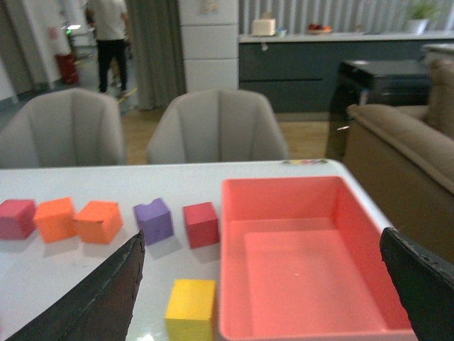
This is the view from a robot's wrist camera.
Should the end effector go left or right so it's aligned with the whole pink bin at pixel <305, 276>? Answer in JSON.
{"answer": "right"}
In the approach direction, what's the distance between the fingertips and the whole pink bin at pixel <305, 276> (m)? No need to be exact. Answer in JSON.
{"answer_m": 0.25}
